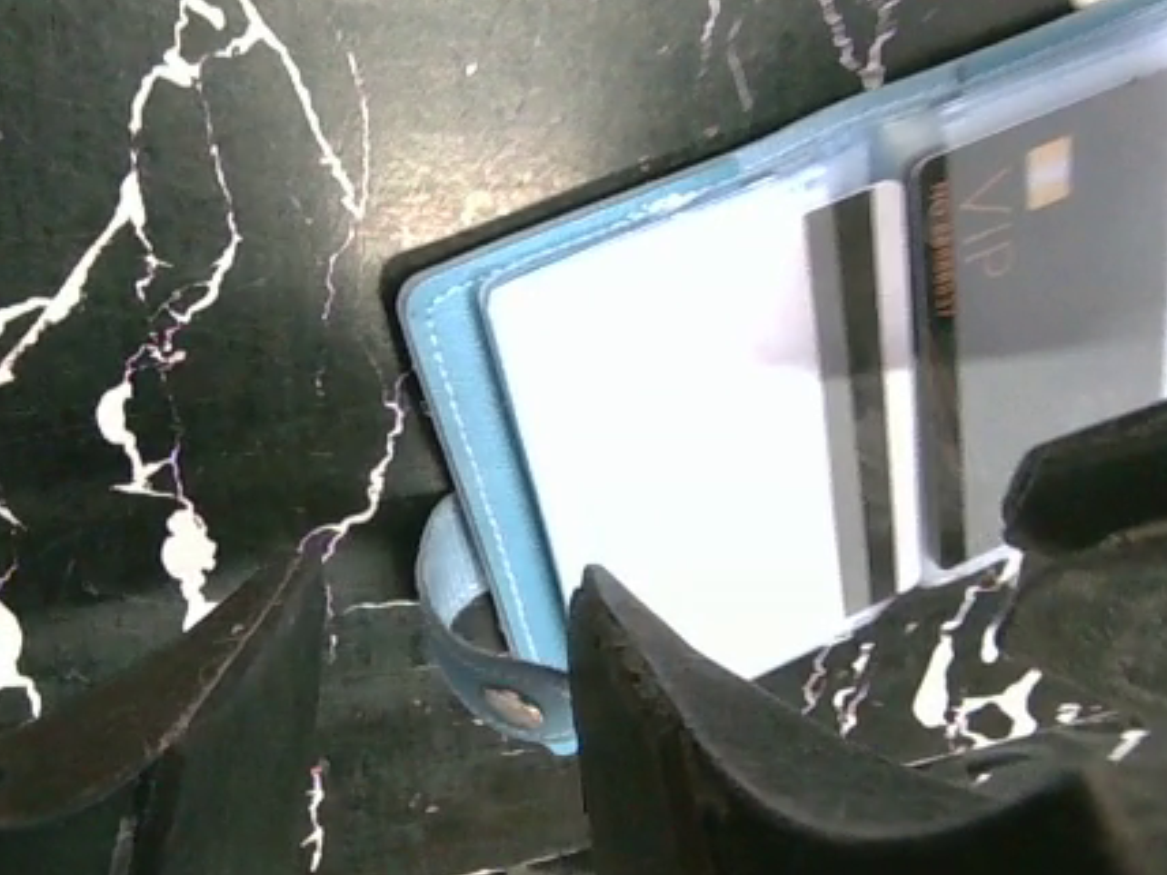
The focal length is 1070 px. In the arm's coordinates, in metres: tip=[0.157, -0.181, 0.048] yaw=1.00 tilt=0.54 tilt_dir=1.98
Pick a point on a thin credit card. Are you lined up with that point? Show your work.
Thin credit card: pixel (860, 263)
Spot straight below the gripper: (381, 480)
Gap right in the image: about 0.078 m
Gap up in the image: about 0.034 m
Image right, in the arm's axes = (cos(yaw), sin(yaw)) = (cos(1.00), sin(1.00)) = (0.540, 0.841)
Image up, in the arm's axes = (-sin(yaw), cos(yaw)) = (-0.841, 0.540)
Move = gap right * image right + gap up * image up = 0.078 * (0.540, 0.841) + 0.034 * (-0.841, 0.540) = (0.014, 0.084) m
New position = tip + move = (0.157, -0.181) + (0.014, 0.084) = (0.171, -0.097) m
Length of the move = sqrt(0.014^2 + 0.084^2) = 0.085 m
Lined up (within 0.02 m)? 0.085 >= 0.02, so no
